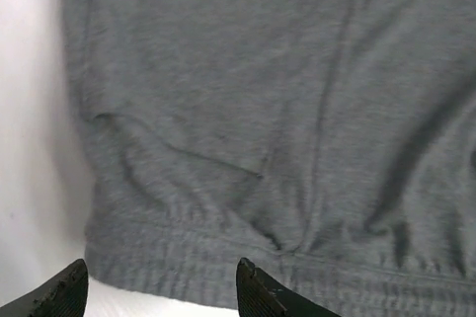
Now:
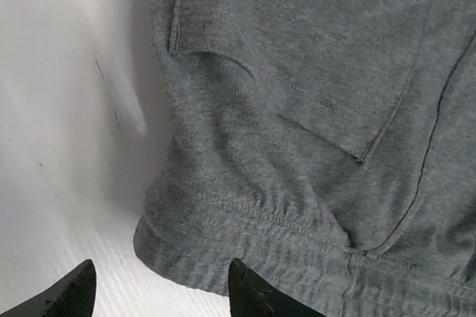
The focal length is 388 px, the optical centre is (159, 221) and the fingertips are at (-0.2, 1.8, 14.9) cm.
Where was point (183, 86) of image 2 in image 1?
[95, 140]
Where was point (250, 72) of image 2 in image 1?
[141, 121]
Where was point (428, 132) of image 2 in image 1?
[311, 145]
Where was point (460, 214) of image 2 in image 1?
[371, 208]
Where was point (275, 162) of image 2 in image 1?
[174, 182]
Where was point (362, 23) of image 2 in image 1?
[231, 76]
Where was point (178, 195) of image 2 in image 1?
[101, 215]
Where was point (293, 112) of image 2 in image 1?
[194, 146]
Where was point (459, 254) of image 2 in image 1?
[373, 241]
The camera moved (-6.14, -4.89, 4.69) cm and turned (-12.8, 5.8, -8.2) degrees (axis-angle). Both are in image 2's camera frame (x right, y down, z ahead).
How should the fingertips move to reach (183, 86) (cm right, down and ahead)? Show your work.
In image 1: (95, 140)
Lens distortion: small
With the camera's turn undone = (95, 140) rotated by (12.8, -5.8, 8.2) degrees = (67, 28)
Parallax in x = 67 − 183 = -116 px
Pixels from centre = 67 − 159 = -92 px
Depth = (focal length × move right − pixels from centre × move ahead) / parallax = (388 × (-6.14) − (-92) × 4.69) / (-116) = (-2382.32 − (-431.48)) / (-116) = -1950.84 / (-116) = 16.8 cm
Right of the camera = (x − centre x) × depth / focal length = (183 − 159) × 16.8 / 388 = 1.0 cm
Down from the camera = (y − centre y) × depth / focal length = (86 − 221) × 16.8 / 388 = -5.8 cm
From the fingertips = (right, down, depth) − fingertips = (1.0, -5.8, 16.8) − (-0.2, 1.8, 14.9) = (1.2, -7.6, 1.9) cm
Between the fingers? no
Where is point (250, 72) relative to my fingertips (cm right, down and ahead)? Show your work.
In image 1: (141, 121)
Lens distortion: small
With the camera's turn undone = (141, 121) rotated by (12.8, -5.8, 8.2) degrees = (120, 15)
Parallax in x = 120 − 250 = -130 px
Pixels from centre = 120 − 159 = -39 px
Depth = (focal length × move right − pixels from centre × move ahead) / parallax = (388 × (-6.14) − (-39) × 4.69) / (-130) = (-2382.32 − (-182.91)) / (-130) = -2199.41 / (-130) = 16.9 cm
Right of the camera = (x − centre x) × depth / focal length = (250 − 159) × 16.9 / 388 = 4.0 cm
Down from the camera = (y − centre y) × depth / focal length = (72 − 221) × 16.9 / 388 = -6.5 cm
From the fingertips = (right, down, depth) − fingertips = (4.0, -6.5, 16.9) − (-0.2, 1.8, 14.9) = (4.2, -8.3, 2.0) cm
Between the fingers? no
